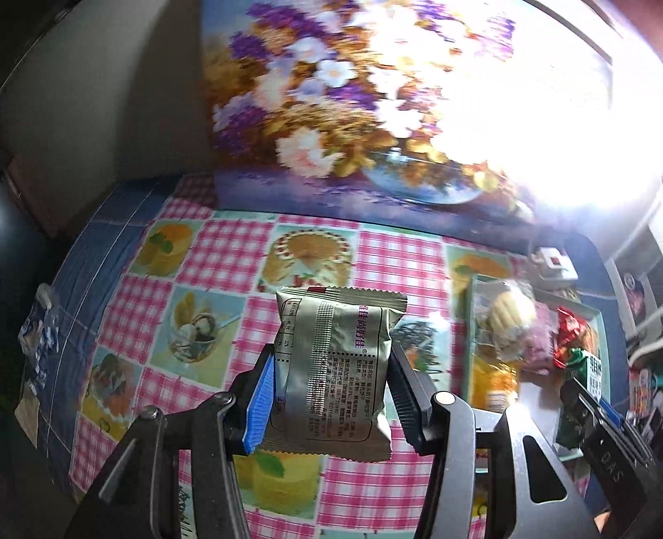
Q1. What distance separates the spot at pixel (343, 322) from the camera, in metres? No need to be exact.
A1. 0.11 m.

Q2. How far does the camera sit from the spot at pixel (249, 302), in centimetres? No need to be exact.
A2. 30 cm.

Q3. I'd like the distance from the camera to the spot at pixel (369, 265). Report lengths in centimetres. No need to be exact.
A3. 32 cm.

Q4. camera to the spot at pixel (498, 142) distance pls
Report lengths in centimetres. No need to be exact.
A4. 24 cm.

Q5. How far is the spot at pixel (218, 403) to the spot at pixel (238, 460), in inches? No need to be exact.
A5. 8 in.

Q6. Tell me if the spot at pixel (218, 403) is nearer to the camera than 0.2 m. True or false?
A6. True.

